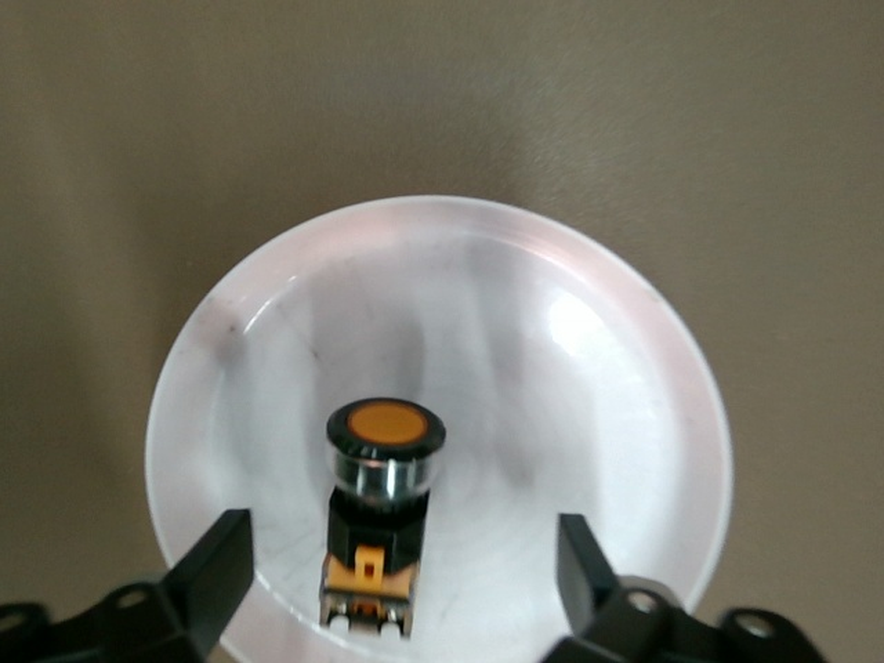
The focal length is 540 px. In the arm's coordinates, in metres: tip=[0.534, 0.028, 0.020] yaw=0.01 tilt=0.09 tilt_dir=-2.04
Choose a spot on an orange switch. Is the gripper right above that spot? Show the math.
Orange switch: pixel (380, 518)
Spot straight below the gripper: (410, 528)
Error right in the picture ≈ -0.007 m
Error up in the picture ≈ 0.011 m
Picture right, in the arm's axes = (cos(yaw), sin(yaw)) = (cos(0.01), sin(0.01)) = (1.000, 0.010)
Picture up, in the arm's axes = (-sin(yaw), cos(yaw)) = (-0.010, 1.000)
Move = error right · picture right + error up · picture up = -0.007 · (1.000, 0.010) + 0.011 · (-0.010, 1.000) = (-0.007, 0.011) m
Target = tip + move = (0.534, 0.028) + (-0.007, 0.011) = (0.527, 0.039) m
Length of the move = √((-0.007)² + 0.011²) = 0.013 m
Lined up (within 0.02 m)? 0.013 < 0.02, so yes
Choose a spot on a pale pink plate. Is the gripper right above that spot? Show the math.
Pale pink plate: pixel (594, 375)
Spot straight below the gripper: (410, 528)
Error right in the picture ≈ 0.057 m
Error up in the picture ≈ 0.044 m
Picture right, in the arm's axes = (cos(yaw), sin(yaw)) = (cos(0.01), sin(0.01)) = (1.000, 0.010)
Picture up, in the arm's axes = (-sin(yaw), cos(yaw)) = (-0.010, 1.000)
Move = error right · picture right + error up · picture up = 0.057 · (1.000, 0.010) + 0.044 · (-0.010, 1.000) = (0.057, 0.045) m
Target = tip + move = (0.534, 0.028) + (0.057, 0.045) = (0.591, 0.073) m
Length of the move = √(0.057² + 0.045²) = 0.073 m
Lined up (within 0.02 m)? 0.073 ≥ 0.02, so no
